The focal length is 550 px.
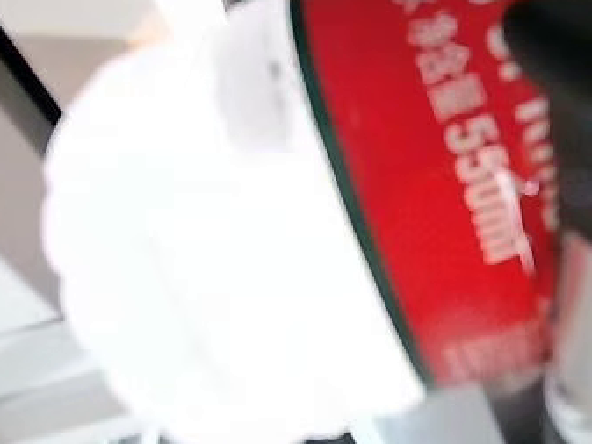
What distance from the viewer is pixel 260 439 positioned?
9.4 cm

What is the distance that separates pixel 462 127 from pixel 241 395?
2.20 inches

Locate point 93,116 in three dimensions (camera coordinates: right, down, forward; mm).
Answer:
(-28, -15, 85)

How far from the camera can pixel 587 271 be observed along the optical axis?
59 millimetres

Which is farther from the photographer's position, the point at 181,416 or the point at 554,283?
the point at 181,416

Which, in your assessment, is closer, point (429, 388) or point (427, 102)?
point (427, 102)

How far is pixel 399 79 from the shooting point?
0.210ft

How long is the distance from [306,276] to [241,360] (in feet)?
0.065

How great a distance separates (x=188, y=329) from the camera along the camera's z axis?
0.287ft

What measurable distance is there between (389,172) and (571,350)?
0.034 m

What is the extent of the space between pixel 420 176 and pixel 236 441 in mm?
56

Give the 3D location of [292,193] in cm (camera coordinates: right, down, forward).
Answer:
(0.0, -0.4, 7.6)

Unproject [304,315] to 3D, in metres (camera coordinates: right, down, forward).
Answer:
(0.001, 0.014, 0.083)

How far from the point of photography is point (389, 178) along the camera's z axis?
0.216 feet

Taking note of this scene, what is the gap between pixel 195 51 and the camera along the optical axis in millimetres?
83

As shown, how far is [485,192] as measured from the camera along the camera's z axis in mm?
61

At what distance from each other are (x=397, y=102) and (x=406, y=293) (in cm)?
2.7

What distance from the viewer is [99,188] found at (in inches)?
3.23

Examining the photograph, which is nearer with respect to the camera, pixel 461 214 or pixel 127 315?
pixel 461 214

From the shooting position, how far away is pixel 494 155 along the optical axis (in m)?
0.060
